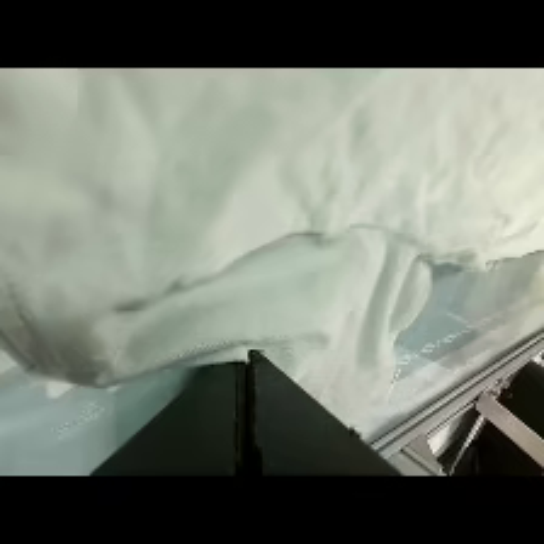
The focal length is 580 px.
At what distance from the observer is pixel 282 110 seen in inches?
6.81

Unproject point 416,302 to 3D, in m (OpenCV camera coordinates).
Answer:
(0.089, 0.011, 0.320)

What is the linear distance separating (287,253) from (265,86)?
0.07 meters

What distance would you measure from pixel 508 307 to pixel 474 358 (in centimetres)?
5.2

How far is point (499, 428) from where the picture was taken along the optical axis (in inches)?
20.90

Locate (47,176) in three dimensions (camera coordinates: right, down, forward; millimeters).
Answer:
(-46, -23, 129)

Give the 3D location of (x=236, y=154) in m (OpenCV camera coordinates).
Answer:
(-0.005, -0.037, 0.168)

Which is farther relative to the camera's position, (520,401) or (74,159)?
(520,401)

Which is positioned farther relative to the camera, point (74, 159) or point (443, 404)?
point (443, 404)

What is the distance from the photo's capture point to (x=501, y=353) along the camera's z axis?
563 millimetres

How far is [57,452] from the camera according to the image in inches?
6.97

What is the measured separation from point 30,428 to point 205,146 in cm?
9.2

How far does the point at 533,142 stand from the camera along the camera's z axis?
0.33 meters

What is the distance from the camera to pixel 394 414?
407mm

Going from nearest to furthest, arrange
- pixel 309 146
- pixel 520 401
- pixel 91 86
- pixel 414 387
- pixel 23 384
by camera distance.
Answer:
pixel 91 86
pixel 23 384
pixel 309 146
pixel 414 387
pixel 520 401

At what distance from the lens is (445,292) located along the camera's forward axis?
36.0 cm

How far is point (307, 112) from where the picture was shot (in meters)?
0.18

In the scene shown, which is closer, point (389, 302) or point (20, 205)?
point (20, 205)

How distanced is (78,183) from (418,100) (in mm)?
143

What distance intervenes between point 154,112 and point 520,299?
0.45 metres

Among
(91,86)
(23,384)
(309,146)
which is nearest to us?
(91,86)

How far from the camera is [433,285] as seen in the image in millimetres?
339

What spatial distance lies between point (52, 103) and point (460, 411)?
48.1cm
